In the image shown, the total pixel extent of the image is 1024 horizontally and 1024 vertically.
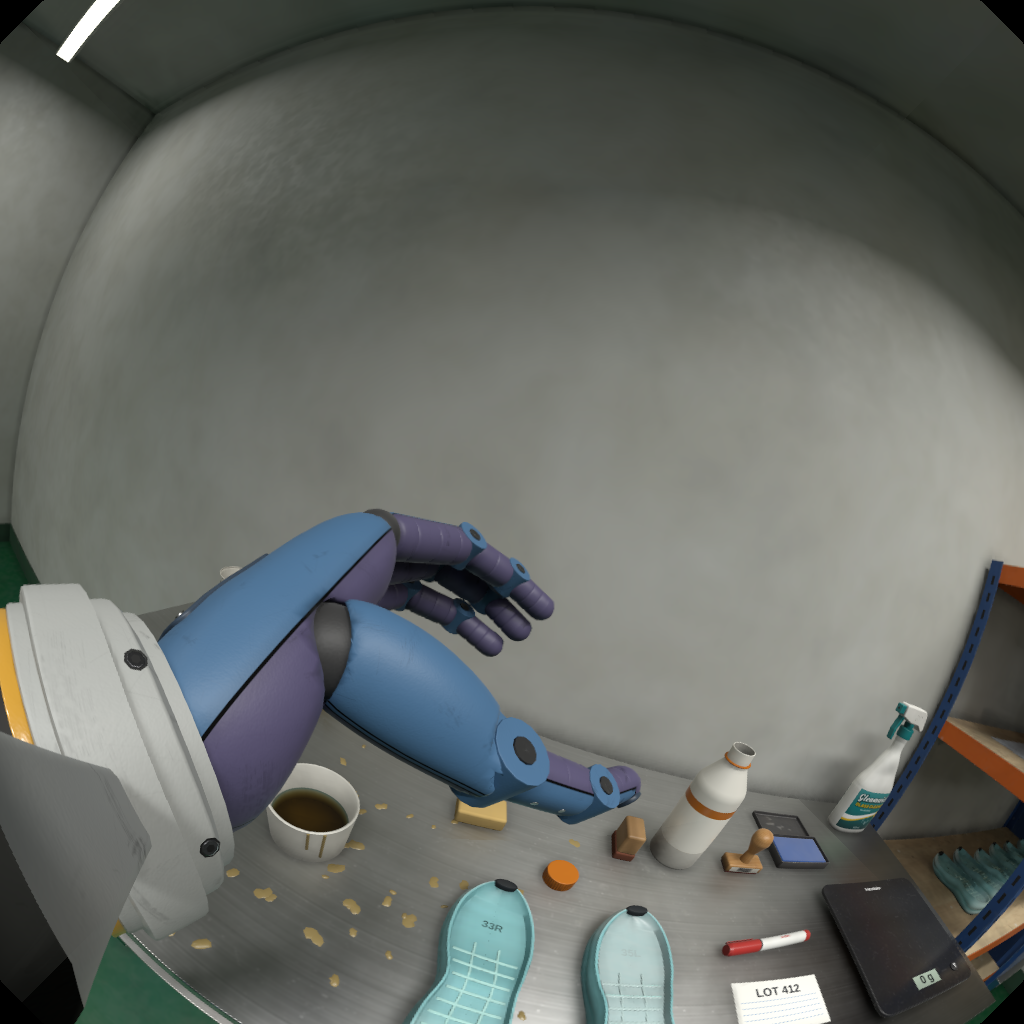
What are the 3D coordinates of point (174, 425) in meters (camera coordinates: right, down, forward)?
(-0.859, -0.220, 0.806)

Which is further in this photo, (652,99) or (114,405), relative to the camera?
(114,405)

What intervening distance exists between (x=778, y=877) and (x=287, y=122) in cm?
208.6

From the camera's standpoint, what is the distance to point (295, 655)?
0.220 feet

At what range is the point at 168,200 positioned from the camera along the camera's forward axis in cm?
86.4

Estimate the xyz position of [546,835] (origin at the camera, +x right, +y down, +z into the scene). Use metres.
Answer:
(0.042, 0.397, 0.406)

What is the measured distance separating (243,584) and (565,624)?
613mm

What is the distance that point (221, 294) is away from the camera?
778 millimetres

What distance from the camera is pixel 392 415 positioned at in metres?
0.691

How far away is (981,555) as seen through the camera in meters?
0.481

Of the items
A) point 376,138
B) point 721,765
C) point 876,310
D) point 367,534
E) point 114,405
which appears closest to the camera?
point 367,534

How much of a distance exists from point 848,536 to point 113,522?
1.841m

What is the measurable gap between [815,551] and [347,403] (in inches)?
33.89

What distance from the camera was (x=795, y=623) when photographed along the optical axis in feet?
1.891

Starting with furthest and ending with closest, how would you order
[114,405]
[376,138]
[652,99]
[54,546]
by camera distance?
[54,546] > [114,405] > [376,138] > [652,99]

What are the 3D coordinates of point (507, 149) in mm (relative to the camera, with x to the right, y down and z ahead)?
(-9, -759, 645)

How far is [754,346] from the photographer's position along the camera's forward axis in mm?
580

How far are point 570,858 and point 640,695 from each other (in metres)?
0.310

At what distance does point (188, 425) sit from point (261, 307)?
34.0 cm

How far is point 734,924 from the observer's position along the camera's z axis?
267 millimetres

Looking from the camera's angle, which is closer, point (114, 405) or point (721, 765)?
point (721, 765)

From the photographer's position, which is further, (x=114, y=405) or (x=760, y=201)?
(x=114, y=405)

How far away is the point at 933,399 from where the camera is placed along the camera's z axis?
19.88 inches
